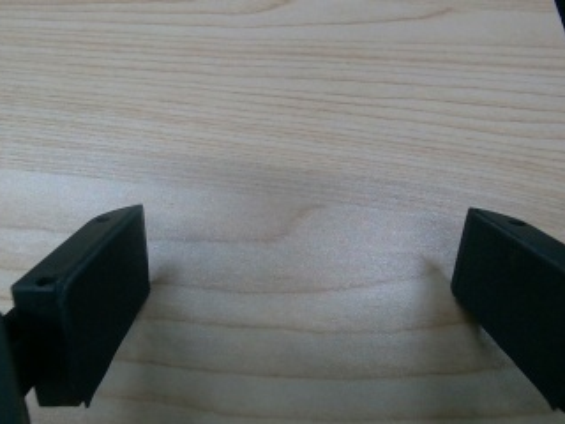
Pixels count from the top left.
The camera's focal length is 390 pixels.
Let me know the depth of point (332, 364). (Unit: cm) 9.3
If I'm looking through this camera, how far away is point (479, 348), in cm? 9.7
whats closer to the camera point (226, 30) or point (209, 278) point (209, 278)
Is the gap between the camera and point (182, 18) smaller than 27 cm? yes
At what distance from the camera does point (48, 34) appear, in cm? 14.3
How long would a straight line from point (304, 41) to point (226, 30) be, in cm? 3.0
I'm checking: point (304, 41) further than 20 cm from the camera? no
Work out how far point (48, 34) is from point (332, 364). (Unit: cm) 15.5
